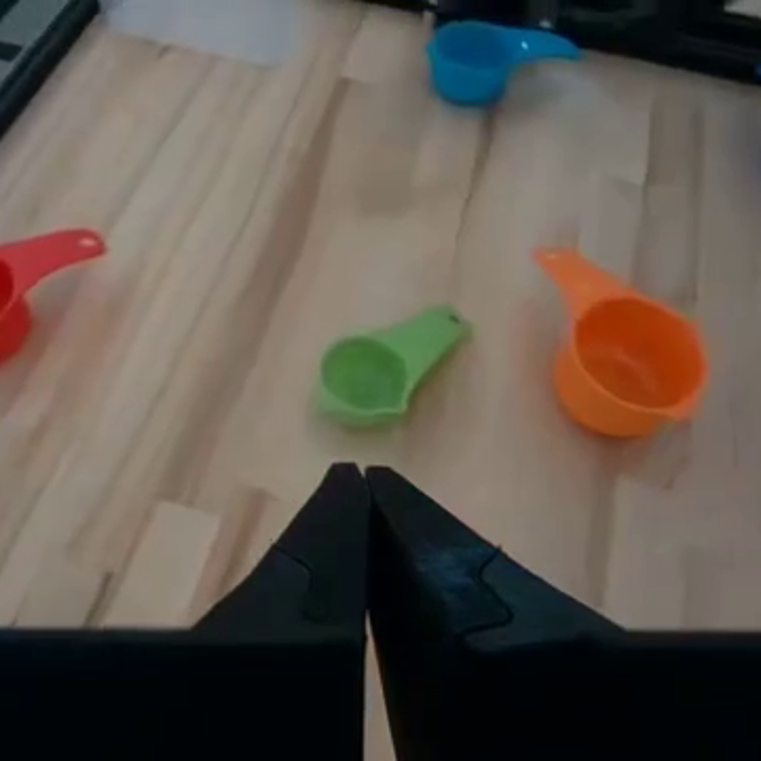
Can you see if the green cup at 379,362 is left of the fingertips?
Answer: No.
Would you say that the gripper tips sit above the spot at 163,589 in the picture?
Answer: Yes.
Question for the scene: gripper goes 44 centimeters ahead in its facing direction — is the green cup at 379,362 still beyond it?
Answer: No.
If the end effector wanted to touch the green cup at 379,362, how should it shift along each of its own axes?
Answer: Right: 3.3 centimeters, down: 8.3 centimeters and forward: 33.4 centimeters.
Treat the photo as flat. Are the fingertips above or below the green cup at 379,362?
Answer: Below.
